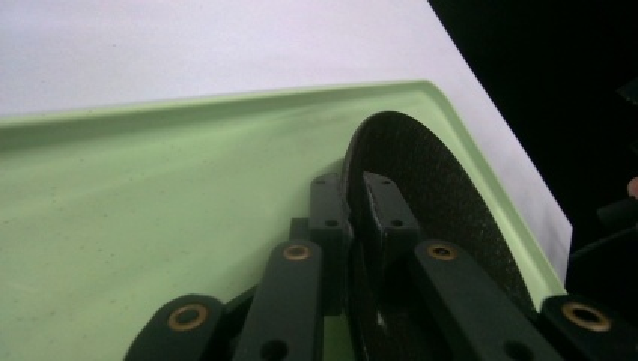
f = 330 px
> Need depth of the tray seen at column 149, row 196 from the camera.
The tray seen at column 149, row 196 has a depth from the camera of 110 mm.
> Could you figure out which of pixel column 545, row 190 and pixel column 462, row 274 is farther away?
Of the two, pixel column 545, row 190 and pixel column 462, row 274, the farther is pixel column 545, row 190.
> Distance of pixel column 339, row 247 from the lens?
The z-distance from the camera to pixel column 339, row 247 is 80 mm.
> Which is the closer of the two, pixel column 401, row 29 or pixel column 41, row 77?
For pixel column 401, row 29 versus pixel column 41, row 77, closer to the camera is pixel column 41, row 77.
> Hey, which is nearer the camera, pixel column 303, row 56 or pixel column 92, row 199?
In this photo, of pixel column 303, row 56 and pixel column 92, row 199, the one closer to the camera is pixel column 92, row 199.
